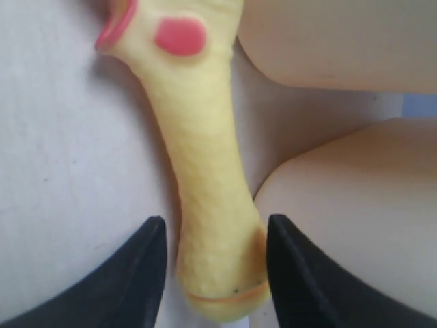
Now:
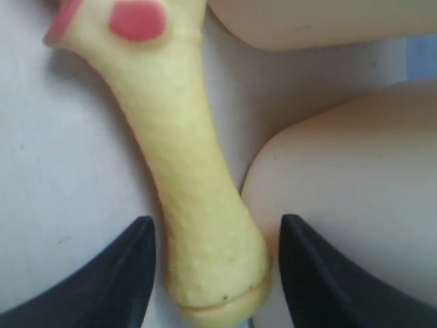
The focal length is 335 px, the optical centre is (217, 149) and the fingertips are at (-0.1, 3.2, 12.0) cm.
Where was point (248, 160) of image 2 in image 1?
[258, 183]
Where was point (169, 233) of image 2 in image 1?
[187, 229]
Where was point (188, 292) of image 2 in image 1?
[202, 284]
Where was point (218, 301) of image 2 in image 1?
[230, 294]
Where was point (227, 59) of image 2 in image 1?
[248, 88]
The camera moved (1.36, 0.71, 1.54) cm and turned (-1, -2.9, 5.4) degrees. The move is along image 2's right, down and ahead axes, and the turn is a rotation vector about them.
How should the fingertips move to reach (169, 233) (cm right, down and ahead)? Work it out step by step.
Same point in image 1: (187, 229)
Lens distortion: small
With the camera's turn undone = (187, 229) rotated by (1, 2.9, -5.4) degrees = (211, 224)
Disparity in x = 211 - 169 = 42 px
Pixels from centre = 211 - 217 = -6 px
Depth = (focal length · move right - pixels from centre · move ahead) / disparity = (335 · 1.36 - (-6) · 1.54) / 42 = (455.6 - (-9.24)) / 42 = 464.84 / 42 = 11.1 cm
Right of the camera = (x - centre x) · depth / focal length = (169 - 217) · 11.1 / 335 = -1.6 cm
Down from the camera = (y - centre y) · depth / focal length = (233 - 149) · 11.1 / 335 = 2.8 cm
From the fingertips = (right, down, depth) - fingertips = (-1.6, 2.8, 11.1) - (-0.1, 3.2, 12.0) = (-1.5, -0.4, -0.9) cm
Between the fingers? yes
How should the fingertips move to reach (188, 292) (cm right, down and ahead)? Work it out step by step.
Same point in image 1: (202, 284)
Lens distortion: small
With the camera's turn undone = (202, 284) rotated by (1, 2.9, -5.4) degrees = (231, 277)
Disparity in x = 231 - 188 = 43 px
Pixels from centre = 231 - 217 = 14 px
Depth = (focal length · move right - pixels from centre · move ahead) / disparity = (335 · 1.36 - 14 · 1.54) / 43 = (455.6 - 21.56) / 43 = 434.04 / 43 = 10.1 cm
Right of the camera = (x - centre x) · depth / focal length = (188 - 217) · 10.1 / 335 = -0.9 cm
Down from the camera = (y - centre y) · depth / focal length = (292 - 149) · 10.1 / 335 = 4.3 cm
From the fingertips = (right, down, depth) - fingertips = (-0.9, 4.3, 10.1) - (-0.1, 3.2, 12.0) = (-0.8, 1.1, -1.9) cm
Between the fingers? yes
